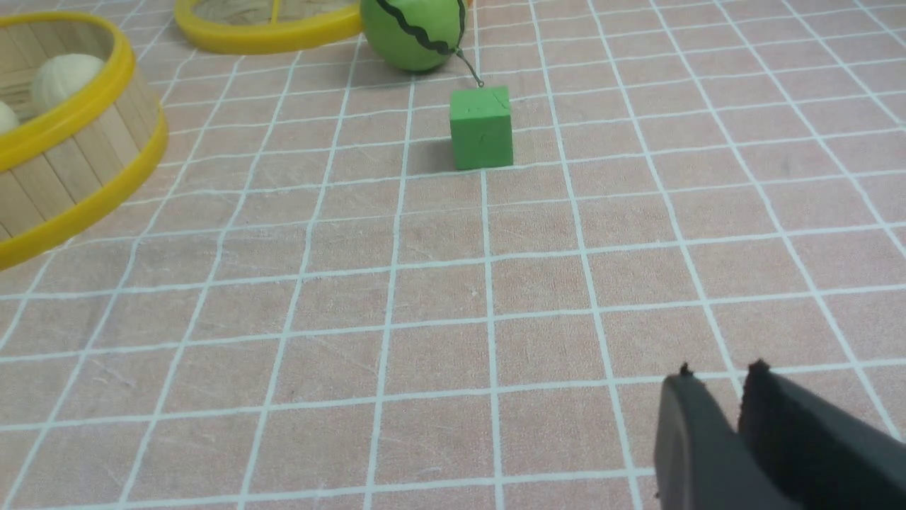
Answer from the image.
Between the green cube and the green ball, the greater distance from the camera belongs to the green ball.
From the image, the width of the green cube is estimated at 3 cm.
